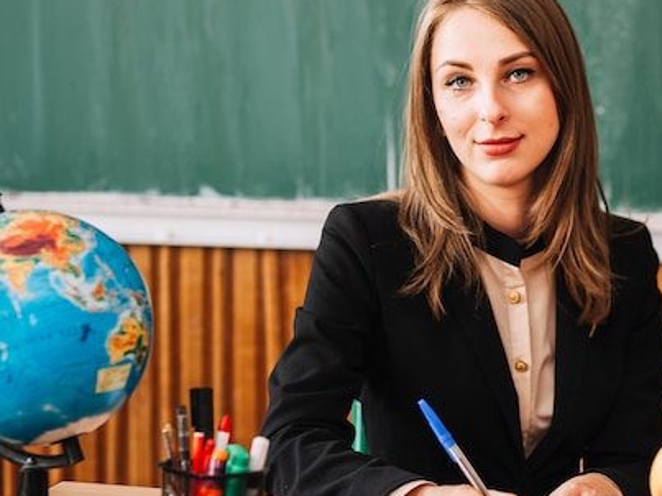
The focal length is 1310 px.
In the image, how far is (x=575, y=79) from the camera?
2.08m

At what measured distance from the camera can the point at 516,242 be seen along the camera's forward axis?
2.06 meters

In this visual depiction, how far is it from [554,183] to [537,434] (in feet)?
1.33

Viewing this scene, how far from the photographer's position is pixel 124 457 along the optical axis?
3.48 metres

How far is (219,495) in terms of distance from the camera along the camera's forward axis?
133 centimetres

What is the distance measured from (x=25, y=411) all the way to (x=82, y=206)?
209 centimetres

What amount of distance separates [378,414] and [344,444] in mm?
242

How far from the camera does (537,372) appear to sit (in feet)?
6.73

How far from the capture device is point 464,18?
205 cm

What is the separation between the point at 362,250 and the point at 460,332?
0.65 ft

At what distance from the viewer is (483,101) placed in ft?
6.58

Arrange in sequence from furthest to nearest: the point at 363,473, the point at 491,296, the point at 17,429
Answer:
1. the point at 491,296
2. the point at 363,473
3. the point at 17,429

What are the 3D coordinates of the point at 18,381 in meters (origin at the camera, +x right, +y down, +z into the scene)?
(-0.33, 0.14, 1.40)

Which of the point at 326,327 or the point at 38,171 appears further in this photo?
the point at 38,171

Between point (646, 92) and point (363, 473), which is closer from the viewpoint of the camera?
point (363, 473)

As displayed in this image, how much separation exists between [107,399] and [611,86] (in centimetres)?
206

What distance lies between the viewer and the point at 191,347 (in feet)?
11.3

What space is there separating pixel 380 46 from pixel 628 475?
5.54ft

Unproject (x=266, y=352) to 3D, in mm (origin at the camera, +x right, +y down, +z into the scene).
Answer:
(-165, 269, 3394)

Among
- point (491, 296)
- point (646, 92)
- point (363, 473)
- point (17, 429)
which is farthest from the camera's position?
point (646, 92)

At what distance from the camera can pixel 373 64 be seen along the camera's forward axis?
3330 millimetres

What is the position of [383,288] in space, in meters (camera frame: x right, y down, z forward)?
(0.08, 0.06, 2.02)

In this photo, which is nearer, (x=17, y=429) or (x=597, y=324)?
(x=17, y=429)
